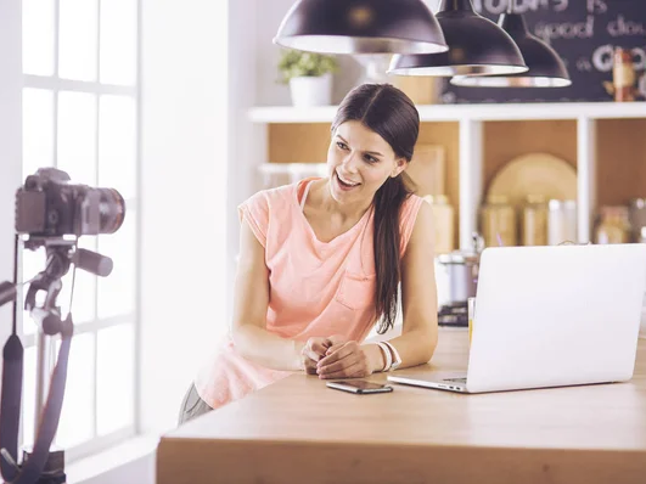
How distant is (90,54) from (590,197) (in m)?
2.19

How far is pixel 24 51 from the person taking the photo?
136 inches

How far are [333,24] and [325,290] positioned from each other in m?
0.68

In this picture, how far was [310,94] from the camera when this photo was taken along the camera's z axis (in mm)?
4609

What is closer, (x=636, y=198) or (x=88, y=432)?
(x=88, y=432)

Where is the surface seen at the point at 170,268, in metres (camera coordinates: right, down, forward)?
(-0.64, 0.11, 4.34)

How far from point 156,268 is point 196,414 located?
79.6 inches

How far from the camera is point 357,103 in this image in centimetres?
236

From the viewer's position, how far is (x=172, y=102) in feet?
14.1

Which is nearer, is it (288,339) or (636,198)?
(288,339)

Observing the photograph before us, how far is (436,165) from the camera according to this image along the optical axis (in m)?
4.80

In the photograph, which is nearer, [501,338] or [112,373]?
[501,338]

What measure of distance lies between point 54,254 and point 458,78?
1791 mm

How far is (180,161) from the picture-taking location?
4.32 m

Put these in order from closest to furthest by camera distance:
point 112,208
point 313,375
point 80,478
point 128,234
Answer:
point 112,208, point 313,375, point 80,478, point 128,234

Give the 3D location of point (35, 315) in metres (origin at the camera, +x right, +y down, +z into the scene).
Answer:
(-0.42, 0.11, 1.52)

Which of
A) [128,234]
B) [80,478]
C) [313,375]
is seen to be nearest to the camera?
[313,375]

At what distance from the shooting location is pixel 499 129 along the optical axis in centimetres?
483

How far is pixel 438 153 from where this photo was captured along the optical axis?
481 centimetres

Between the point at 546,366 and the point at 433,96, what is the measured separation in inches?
114

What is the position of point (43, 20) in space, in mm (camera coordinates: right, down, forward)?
(-961, -762, 3539)

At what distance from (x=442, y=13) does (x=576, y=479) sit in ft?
5.04

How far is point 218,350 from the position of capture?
2436 mm
